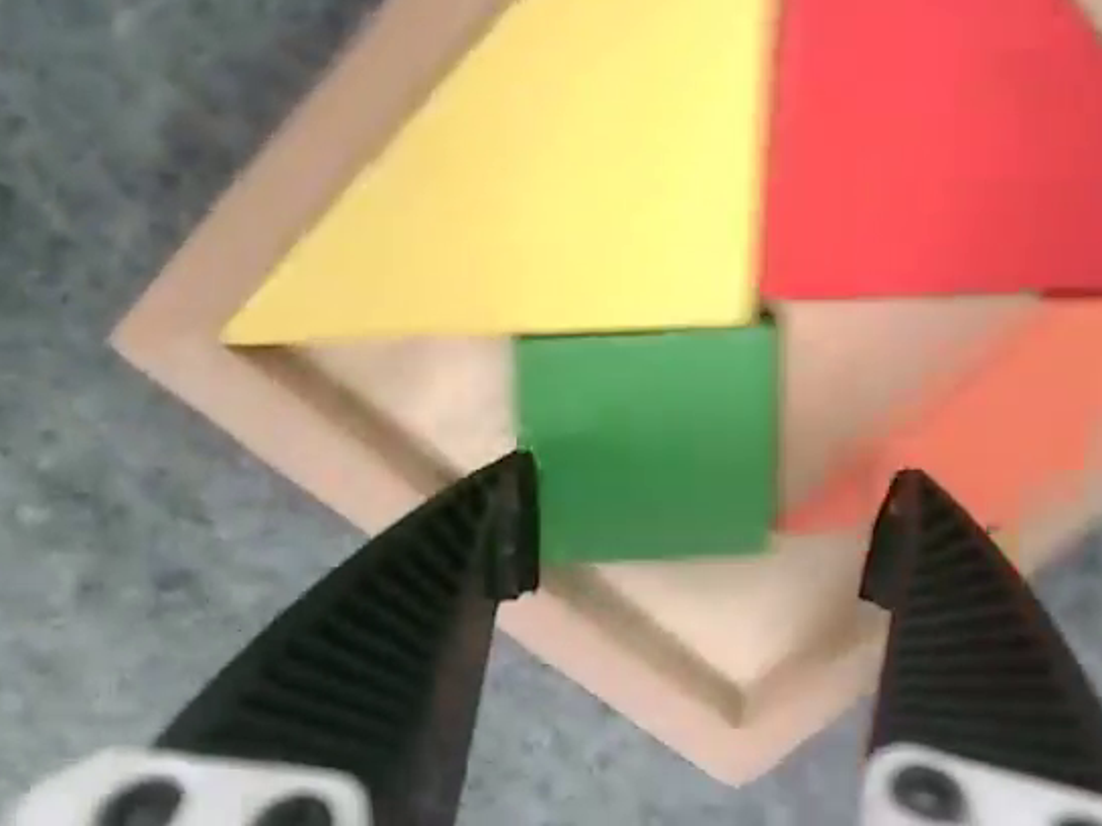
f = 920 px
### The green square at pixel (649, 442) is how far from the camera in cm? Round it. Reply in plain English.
About 13 cm.

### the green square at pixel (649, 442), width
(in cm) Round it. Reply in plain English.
3 cm

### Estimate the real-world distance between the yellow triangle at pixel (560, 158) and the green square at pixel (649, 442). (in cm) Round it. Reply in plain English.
The distance is about 4 cm.

